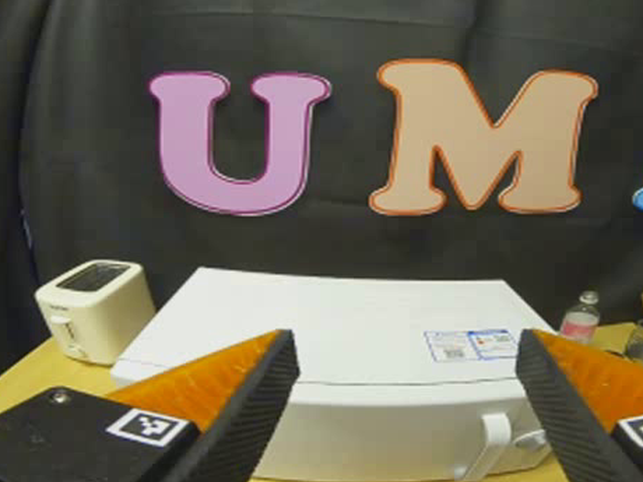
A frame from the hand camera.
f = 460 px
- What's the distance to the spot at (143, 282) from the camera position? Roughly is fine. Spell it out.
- Thirty inches
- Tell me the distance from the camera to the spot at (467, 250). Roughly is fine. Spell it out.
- Twenty-eight inches
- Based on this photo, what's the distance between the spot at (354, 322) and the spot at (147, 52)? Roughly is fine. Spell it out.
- Twenty-four inches
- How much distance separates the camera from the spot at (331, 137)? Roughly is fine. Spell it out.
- Twenty-seven inches
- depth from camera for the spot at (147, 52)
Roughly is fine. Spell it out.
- Twenty-seven inches
